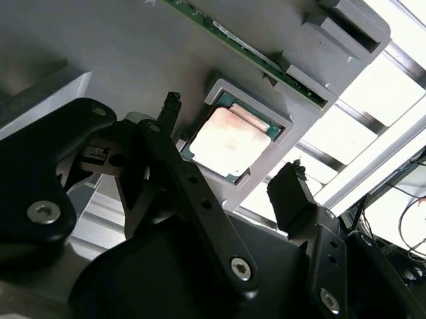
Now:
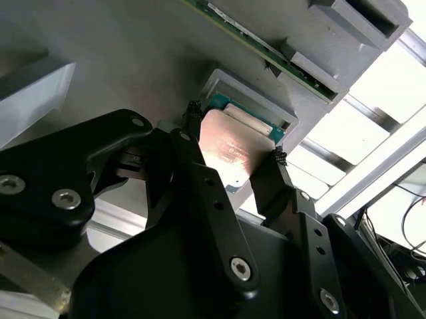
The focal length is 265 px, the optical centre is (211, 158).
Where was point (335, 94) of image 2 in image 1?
[326, 101]
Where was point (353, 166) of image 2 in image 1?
[345, 166]
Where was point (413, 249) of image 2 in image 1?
[410, 250]
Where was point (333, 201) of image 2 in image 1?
[326, 198]
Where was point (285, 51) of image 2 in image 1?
[281, 63]
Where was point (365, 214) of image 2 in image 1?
[363, 215]
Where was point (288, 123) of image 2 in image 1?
[284, 127]
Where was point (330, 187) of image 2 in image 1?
[323, 185]
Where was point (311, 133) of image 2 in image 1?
[305, 135]
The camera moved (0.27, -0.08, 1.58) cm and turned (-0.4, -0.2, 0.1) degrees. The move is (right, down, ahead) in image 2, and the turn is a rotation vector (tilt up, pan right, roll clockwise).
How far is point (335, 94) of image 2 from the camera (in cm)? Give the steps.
Match in image 1: (326, 101)
Lens distortion: small
Corrected for the turn = (326, 101) rotated by (0.4, 0.2, -0.1) degrees = (327, 99)
Shift in x = 327 − 335 = -8 px, too small to triangulate
Depth ≈ 13.0 cm
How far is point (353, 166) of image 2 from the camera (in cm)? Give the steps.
Match in image 1: (345, 166)
Lens distortion: small
Corrected for the turn = (345, 166) rotated by (0.4, 0.2, -0.1) degrees = (346, 164)
Shift in x = 346 − 353 = -7 px, too small to triangulate
Depth ≈ 19.4 cm
